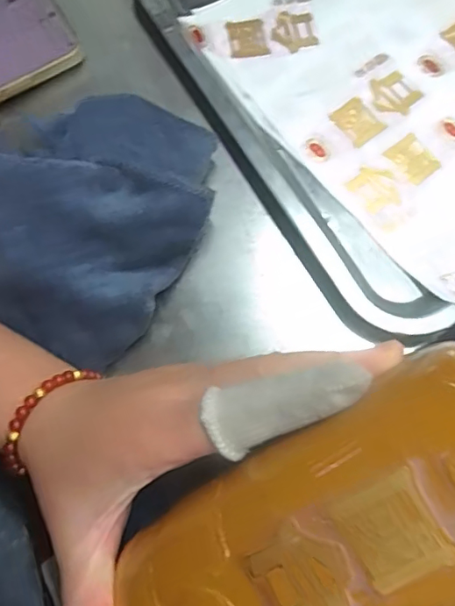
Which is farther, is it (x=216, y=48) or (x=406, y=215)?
(x=216, y=48)

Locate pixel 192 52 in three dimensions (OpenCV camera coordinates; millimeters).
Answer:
(-20, -160, 354)

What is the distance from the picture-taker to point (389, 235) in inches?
12.81

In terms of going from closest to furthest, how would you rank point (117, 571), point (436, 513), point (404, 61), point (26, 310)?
point (436, 513) < point (117, 571) < point (26, 310) < point (404, 61)

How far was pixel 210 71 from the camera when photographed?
355 millimetres

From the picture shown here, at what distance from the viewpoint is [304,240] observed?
0.319 meters

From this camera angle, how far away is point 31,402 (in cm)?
25.5

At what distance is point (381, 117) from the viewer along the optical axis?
0.348 m

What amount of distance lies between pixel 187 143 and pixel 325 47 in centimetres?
12.8

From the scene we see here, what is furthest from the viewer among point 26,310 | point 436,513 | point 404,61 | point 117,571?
point 404,61

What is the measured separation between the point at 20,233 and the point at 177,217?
0.276ft

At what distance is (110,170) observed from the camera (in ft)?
0.981

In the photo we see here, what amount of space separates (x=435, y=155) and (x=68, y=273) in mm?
238

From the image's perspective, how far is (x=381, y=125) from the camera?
346mm

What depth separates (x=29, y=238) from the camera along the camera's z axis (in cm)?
29.8

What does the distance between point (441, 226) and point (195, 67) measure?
0.186 m

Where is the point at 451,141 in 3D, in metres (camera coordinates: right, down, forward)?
(0.148, -0.105, 0.339)

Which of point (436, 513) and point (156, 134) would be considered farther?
point (156, 134)

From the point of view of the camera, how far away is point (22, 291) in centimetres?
29.9

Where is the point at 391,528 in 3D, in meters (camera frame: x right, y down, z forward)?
(0.049, 0.066, 0.146)

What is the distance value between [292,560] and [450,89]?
321 millimetres

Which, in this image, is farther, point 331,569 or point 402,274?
point 402,274
